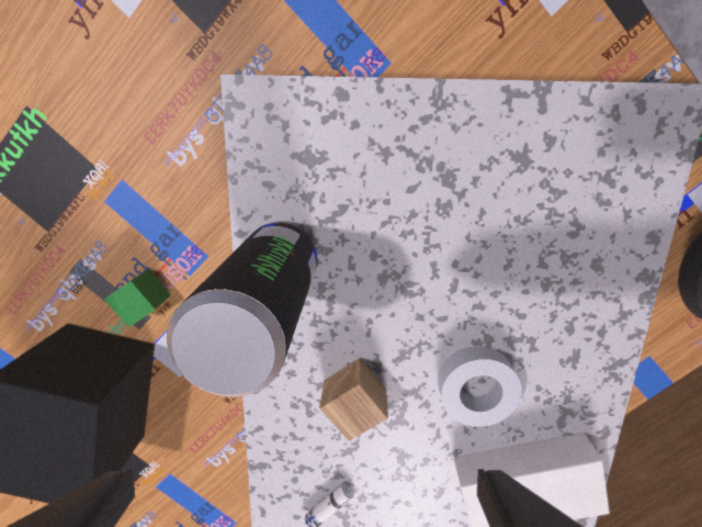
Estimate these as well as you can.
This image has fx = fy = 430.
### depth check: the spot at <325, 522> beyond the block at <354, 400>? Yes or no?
yes

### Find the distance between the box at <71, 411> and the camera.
about 10.7 inches

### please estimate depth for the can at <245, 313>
about 7.1 inches

